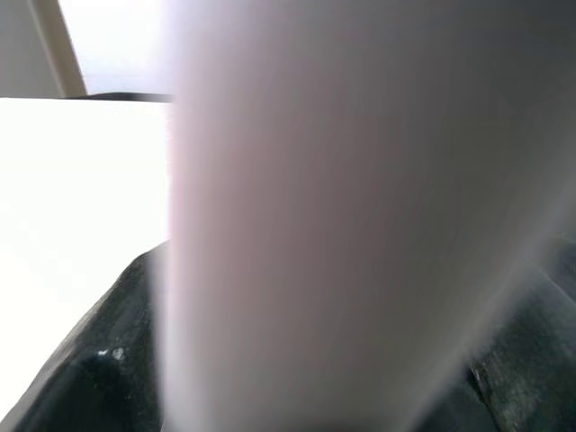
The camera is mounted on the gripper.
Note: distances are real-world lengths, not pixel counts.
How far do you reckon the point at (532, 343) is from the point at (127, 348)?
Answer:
Roughly 6.4 cm.
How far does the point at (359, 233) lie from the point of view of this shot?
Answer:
Roughly 5.3 cm.
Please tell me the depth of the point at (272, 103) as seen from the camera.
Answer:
Roughly 5.1 cm.
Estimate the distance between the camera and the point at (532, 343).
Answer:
Roughly 5.8 cm.
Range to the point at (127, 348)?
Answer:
Roughly 5.8 cm.
